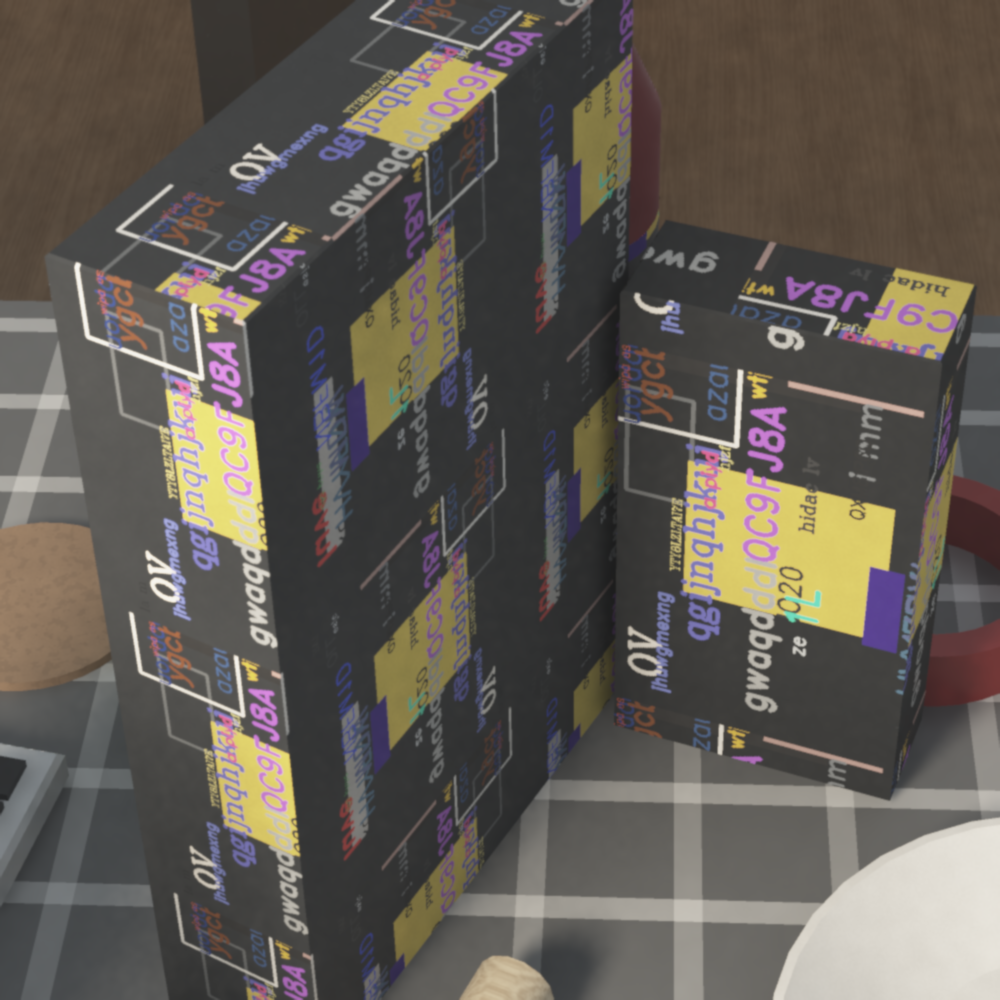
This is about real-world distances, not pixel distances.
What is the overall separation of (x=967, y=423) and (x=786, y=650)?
21.2cm

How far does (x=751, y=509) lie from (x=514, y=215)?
0.480ft

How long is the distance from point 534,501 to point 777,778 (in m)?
0.153

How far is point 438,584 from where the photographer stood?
720 mm

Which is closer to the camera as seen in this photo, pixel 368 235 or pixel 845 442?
pixel 368 235

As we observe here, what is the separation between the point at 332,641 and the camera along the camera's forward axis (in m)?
0.672

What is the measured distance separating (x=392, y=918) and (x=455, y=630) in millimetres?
95

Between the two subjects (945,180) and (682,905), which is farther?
(945,180)

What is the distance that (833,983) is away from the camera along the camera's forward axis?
0.763m

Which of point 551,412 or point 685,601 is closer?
point 551,412

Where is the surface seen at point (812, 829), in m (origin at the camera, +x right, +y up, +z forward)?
(0.103, -0.108, 0.833)

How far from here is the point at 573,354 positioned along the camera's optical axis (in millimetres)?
752

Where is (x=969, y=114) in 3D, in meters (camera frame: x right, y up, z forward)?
(0.480, 0.394, 2.591)

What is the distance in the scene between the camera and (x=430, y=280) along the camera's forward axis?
65.4cm

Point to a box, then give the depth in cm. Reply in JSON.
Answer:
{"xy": [783, 500], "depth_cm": 77.6}

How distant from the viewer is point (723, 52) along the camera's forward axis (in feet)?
8.834

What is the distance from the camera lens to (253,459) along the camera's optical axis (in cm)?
60.5

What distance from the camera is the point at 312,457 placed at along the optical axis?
0.628 metres
